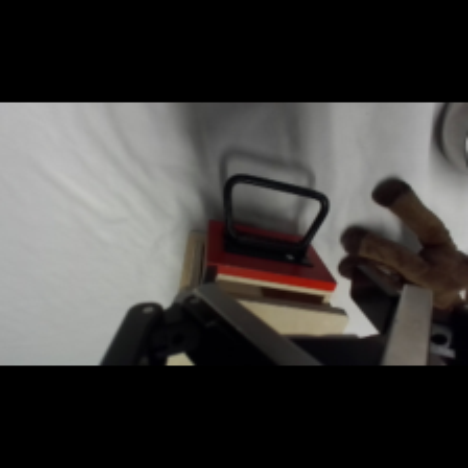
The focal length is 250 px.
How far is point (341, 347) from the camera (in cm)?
8.5
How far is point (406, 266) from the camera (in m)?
0.272
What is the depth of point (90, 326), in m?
0.358
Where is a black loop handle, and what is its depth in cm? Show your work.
Location: (297, 251)
Edge pixels: (224, 206), (318, 227)
Span in the image = sqrt((318 - 224)^2 + (227 - 206)^2) = 96 px
Real span ≈ 9.7 cm
Distance = focal length * real span / span in the image = 250 * 9.7 / 96 = 25.3 cm
